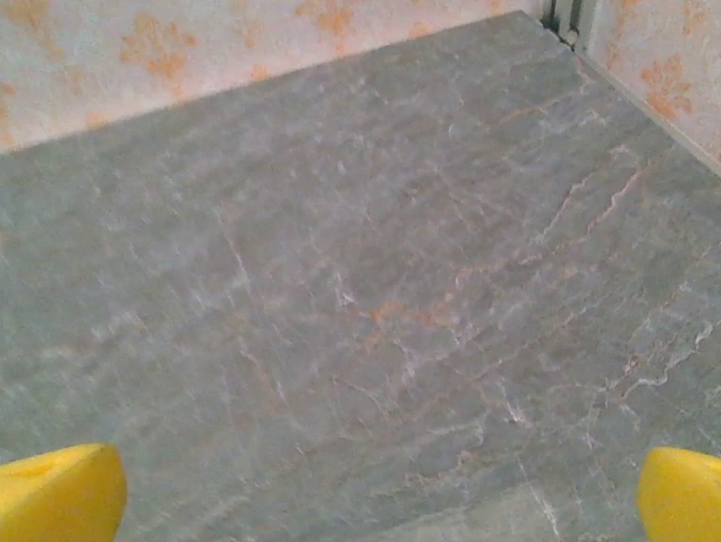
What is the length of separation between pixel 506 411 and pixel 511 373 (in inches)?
0.73

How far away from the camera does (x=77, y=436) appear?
9.54 inches

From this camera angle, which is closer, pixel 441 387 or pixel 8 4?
pixel 441 387

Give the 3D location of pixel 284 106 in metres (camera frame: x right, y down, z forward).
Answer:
(-0.058, -0.126, 0.397)

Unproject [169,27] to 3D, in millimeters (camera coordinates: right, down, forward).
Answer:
(-147, -187, 401)

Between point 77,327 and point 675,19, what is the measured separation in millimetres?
441

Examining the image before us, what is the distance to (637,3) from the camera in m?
0.391

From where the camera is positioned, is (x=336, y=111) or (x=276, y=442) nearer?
(x=276, y=442)

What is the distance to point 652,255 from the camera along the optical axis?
0.256m

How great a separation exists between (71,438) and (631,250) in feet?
0.946

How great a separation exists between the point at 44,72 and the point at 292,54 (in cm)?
19.0

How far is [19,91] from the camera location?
40.6 cm

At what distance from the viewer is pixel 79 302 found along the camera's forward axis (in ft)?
0.976

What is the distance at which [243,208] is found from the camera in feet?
1.075

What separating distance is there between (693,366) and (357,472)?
15.1 centimetres

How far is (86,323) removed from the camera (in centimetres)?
28.7

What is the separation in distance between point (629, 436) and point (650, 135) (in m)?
0.201

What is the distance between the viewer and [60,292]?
305 millimetres

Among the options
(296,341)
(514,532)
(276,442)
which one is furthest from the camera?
(296,341)

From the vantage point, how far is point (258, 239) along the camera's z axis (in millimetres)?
308

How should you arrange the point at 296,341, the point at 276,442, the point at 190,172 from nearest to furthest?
the point at 276,442, the point at 296,341, the point at 190,172

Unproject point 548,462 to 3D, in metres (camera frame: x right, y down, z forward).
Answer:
(0.075, 0.076, 0.201)
